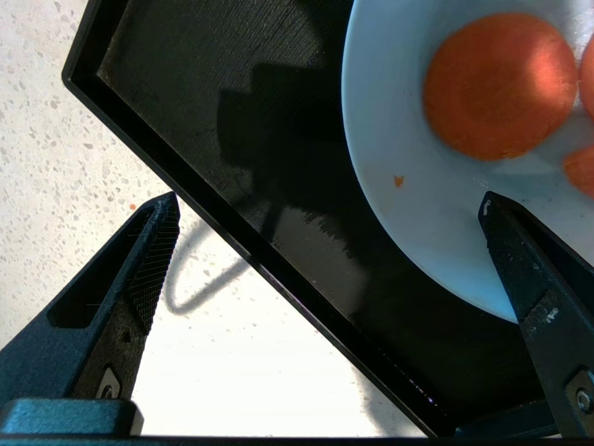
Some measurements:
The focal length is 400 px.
**Question:** Looking at this photo, what's the depth of pixel (266, 99)?
**Answer:** 157 mm

**Question:** In this picture, how far from the camera is pixel (316, 251)?
**Answer:** 181 mm

**Question:** Is pixel (490, 362) more than 400 mm from where the picture was taken? Reply YES or NO.
**Answer:** NO

